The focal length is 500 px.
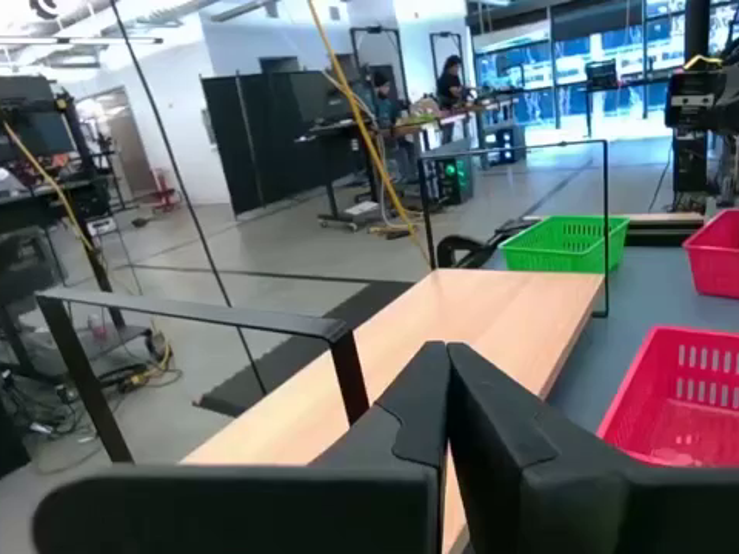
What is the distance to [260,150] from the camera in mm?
5868

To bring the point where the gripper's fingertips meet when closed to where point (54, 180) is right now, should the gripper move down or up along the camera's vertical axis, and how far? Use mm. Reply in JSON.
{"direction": "up", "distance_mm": 520}

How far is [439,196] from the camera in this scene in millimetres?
5588

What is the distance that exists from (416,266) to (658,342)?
350.8 cm

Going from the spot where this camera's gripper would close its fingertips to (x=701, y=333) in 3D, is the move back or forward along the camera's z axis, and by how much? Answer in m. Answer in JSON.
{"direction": "forward", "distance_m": 0.230}

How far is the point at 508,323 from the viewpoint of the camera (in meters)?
0.435

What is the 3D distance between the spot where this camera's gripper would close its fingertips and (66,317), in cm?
24.8

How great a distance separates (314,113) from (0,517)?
16.394 feet

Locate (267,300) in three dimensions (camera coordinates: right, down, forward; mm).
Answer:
(-744, 175, 3703)

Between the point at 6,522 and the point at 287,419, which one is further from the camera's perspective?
the point at 6,522

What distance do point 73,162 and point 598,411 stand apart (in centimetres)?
306.6

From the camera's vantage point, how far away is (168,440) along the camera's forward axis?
220.3cm

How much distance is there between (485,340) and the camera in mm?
412

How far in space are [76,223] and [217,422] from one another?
4.957ft

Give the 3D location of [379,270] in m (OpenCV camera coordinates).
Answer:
(0.084, -0.054, 3.917)

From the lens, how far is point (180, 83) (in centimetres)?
560.4

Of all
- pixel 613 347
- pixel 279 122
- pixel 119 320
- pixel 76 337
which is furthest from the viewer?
pixel 279 122

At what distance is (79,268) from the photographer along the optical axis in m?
3.463

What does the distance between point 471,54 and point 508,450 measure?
18.114 feet

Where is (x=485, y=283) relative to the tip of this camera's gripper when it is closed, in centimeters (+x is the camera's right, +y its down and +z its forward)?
(11.0, -1.3, 42.8)

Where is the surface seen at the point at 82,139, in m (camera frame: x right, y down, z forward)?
(-1.534, -0.738, 2.750)

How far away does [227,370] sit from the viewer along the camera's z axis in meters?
2.772

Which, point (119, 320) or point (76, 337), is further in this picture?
point (119, 320)

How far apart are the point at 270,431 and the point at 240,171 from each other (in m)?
5.818

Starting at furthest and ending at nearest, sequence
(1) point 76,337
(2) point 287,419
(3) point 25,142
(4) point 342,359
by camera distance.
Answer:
(3) point 25,142, (2) point 287,419, (1) point 76,337, (4) point 342,359

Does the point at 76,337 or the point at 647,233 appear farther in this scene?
the point at 647,233

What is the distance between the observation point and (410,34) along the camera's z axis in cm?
521.6
